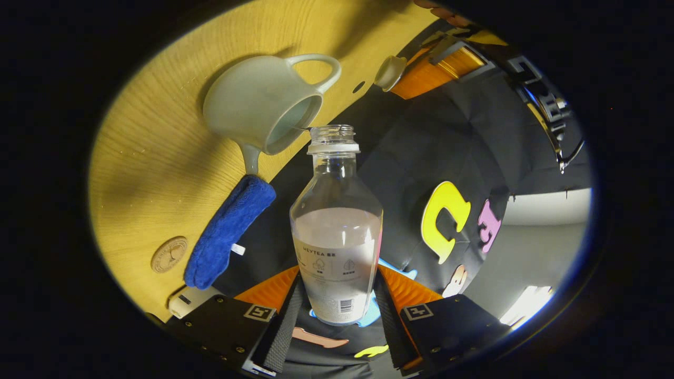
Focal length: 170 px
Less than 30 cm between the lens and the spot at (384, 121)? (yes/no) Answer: No
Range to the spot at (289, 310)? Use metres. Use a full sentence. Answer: The spot at (289, 310) has a depth from the camera of 0.075 m.
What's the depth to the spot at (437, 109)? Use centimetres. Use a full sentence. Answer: Seen from the camera, the spot at (437, 109) lies at a depth of 50.0 cm.
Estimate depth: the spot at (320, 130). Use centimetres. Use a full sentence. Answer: Measured from the camera, the spot at (320, 130) is 8.9 cm away.
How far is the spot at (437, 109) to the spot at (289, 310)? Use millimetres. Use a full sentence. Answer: Going straight from the spot at (437, 109) to the spot at (289, 310) covers 764 mm.
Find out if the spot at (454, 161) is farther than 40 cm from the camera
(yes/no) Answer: Yes
